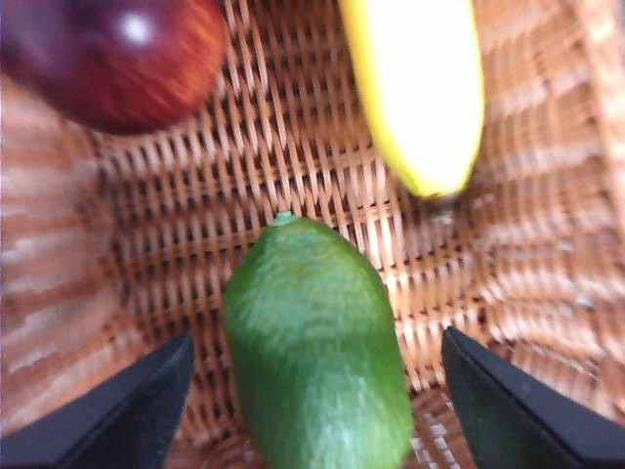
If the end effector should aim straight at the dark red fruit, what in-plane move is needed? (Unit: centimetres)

left: 5.4 cm; up: 7.3 cm

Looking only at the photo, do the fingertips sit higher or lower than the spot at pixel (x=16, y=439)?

higher

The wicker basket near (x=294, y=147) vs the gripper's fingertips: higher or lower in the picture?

higher

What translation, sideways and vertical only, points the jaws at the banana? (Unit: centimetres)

right: 2.8 cm; up: 6.5 cm

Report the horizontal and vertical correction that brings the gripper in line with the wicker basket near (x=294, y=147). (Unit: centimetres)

left: 1.1 cm; up: 4.3 cm

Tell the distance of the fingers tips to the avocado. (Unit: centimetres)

roughly 0.6 cm

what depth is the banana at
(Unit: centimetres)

roughly 13.5 cm

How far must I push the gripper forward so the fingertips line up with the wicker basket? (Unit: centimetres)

roughly 6.9 cm

